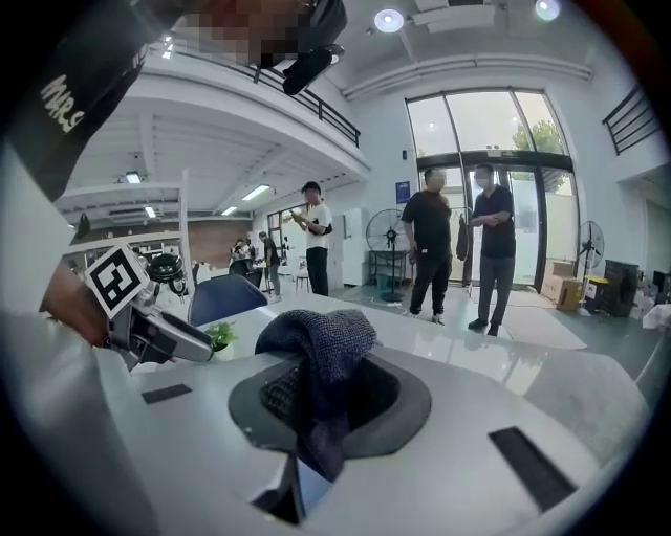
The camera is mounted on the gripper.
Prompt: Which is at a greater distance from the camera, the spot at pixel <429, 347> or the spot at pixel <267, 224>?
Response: the spot at pixel <267, 224>

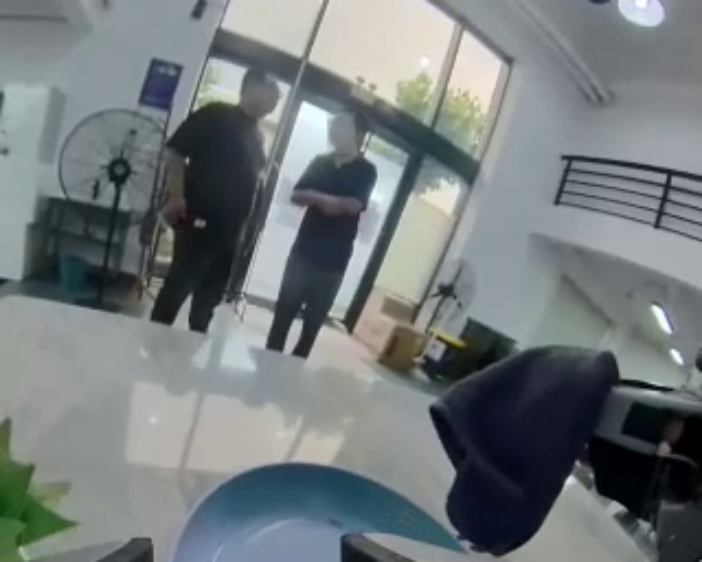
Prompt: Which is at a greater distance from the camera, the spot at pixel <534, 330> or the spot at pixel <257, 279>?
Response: the spot at pixel <534, 330>

